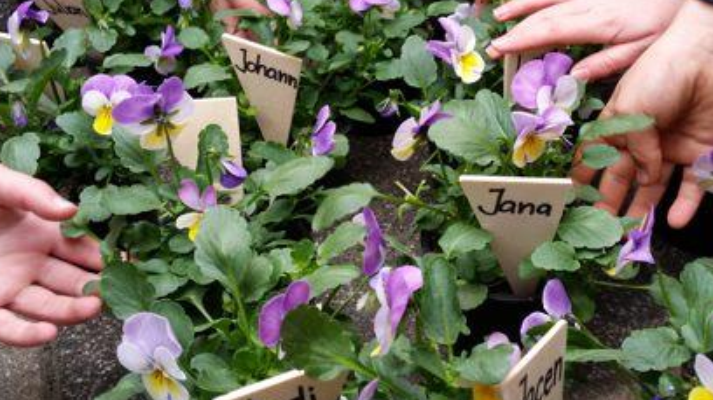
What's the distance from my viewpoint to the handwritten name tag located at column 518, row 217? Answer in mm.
846 mm
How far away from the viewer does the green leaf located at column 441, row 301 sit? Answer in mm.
775 mm
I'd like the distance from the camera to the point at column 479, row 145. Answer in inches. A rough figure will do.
35 in
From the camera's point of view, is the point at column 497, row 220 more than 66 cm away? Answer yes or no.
yes
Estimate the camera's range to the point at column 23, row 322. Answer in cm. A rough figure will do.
86 cm
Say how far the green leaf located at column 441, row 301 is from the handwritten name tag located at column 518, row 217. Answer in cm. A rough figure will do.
10 cm
